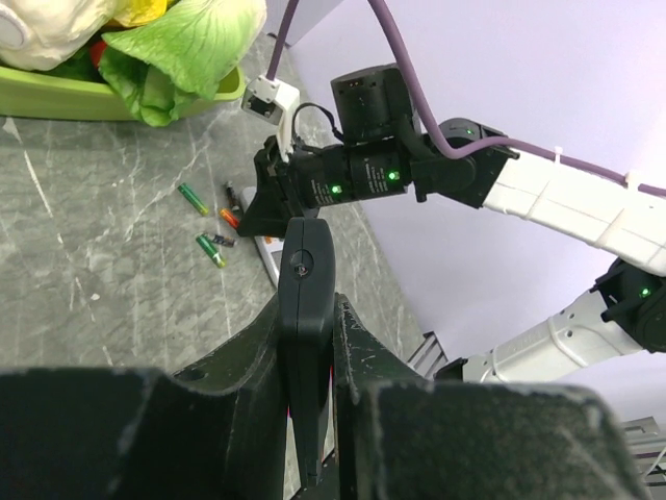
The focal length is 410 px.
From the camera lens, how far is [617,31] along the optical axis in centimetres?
63.8

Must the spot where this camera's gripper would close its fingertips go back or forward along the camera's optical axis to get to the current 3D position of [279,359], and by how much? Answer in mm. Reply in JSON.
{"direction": "back", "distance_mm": 55}

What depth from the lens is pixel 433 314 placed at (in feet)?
2.822

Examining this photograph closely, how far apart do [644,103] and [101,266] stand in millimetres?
790

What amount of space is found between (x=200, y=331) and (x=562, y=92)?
2.260 feet

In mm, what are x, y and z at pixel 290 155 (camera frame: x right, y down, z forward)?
(-40, -96, 403)

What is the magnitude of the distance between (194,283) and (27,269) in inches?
5.90

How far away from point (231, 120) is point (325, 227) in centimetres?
55.6

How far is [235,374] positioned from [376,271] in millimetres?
713

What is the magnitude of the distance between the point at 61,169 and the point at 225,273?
0.619ft

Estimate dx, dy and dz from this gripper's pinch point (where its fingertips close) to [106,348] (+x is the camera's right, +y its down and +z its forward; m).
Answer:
(-0.179, 0.061, 0.183)

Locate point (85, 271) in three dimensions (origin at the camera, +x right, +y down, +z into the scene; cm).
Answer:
(-20.9, 1.6, 34.4)

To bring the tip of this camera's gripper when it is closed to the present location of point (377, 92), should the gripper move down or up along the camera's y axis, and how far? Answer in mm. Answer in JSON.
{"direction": "up", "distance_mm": 156}

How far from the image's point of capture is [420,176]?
1.202ft

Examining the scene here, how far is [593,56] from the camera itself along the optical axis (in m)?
0.658

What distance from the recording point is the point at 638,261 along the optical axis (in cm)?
36.7

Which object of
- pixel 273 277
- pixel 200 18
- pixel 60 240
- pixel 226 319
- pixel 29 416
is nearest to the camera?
pixel 29 416

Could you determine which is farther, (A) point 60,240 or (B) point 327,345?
(A) point 60,240

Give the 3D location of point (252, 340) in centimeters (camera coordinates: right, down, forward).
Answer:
(-1.9, 2.1, 9.8)

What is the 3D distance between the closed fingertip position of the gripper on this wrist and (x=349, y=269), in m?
0.556

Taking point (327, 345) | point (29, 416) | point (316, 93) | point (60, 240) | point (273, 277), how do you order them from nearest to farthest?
point (29, 416), point (327, 345), point (60, 240), point (273, 277), point (316, 93)

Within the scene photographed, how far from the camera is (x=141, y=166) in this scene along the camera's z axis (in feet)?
1.434

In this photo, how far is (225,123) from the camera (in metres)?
0.591

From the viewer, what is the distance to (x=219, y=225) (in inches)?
19.46

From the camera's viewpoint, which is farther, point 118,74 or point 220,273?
point 220,273

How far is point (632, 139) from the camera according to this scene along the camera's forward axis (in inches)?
25.57

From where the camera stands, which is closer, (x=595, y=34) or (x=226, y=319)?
(x=226, y=319)
